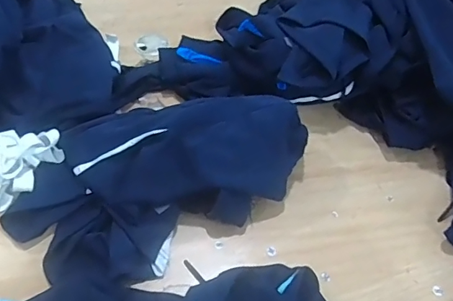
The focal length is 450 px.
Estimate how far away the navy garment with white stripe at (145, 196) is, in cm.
59.2
